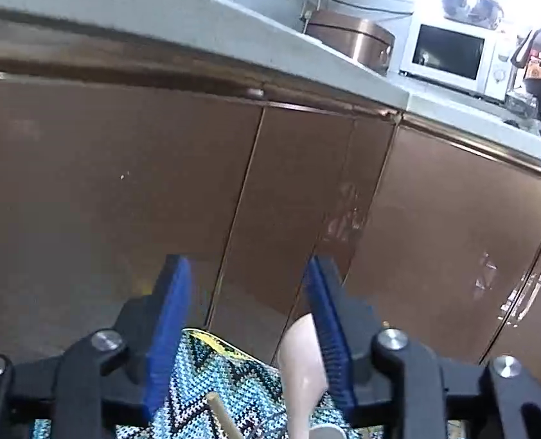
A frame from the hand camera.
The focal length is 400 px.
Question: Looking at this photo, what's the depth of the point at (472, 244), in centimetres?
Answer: about 86.2 cm

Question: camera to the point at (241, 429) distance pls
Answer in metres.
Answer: about 0.324 m

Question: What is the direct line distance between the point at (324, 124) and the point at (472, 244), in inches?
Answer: about 21.7 in

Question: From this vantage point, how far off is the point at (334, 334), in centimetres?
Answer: about 9.1 cm

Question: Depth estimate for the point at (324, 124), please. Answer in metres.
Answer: about 0.552 m

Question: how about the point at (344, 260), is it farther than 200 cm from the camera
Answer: no

